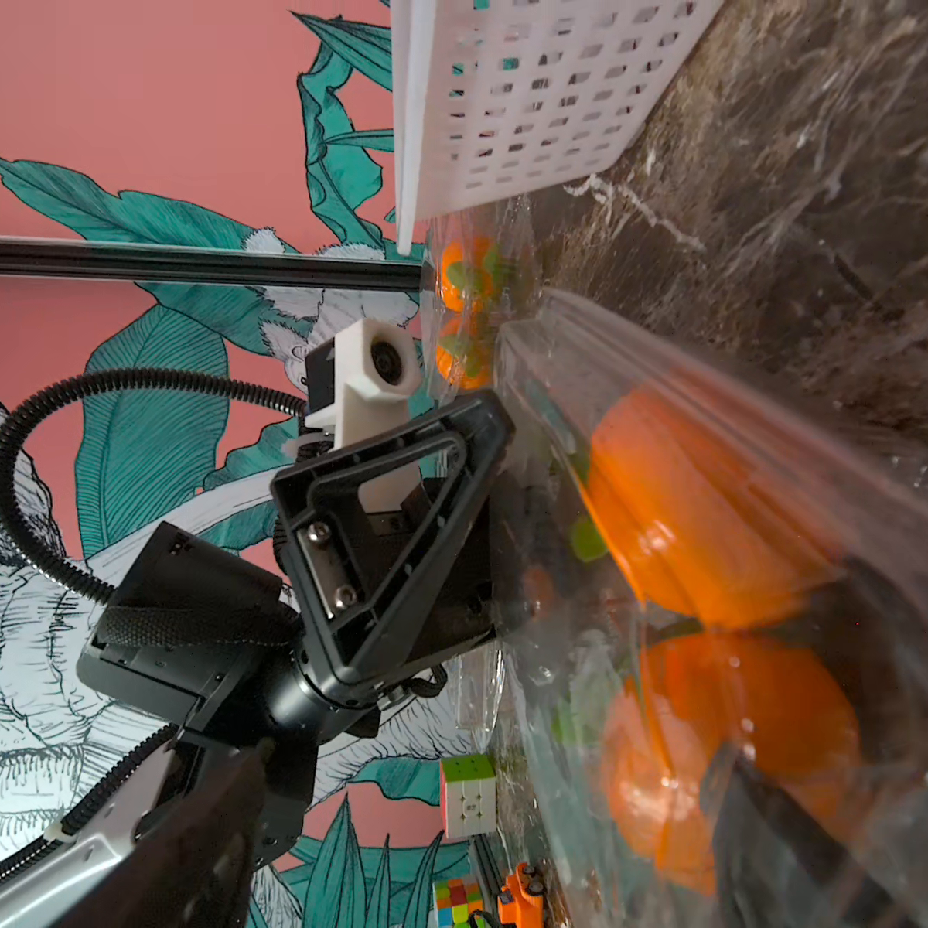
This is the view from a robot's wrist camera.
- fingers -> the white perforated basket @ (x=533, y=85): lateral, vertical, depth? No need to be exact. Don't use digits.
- right fifteen millimetres, up one hundred nineteen millimetres and forward one hundred forty-six millimetres
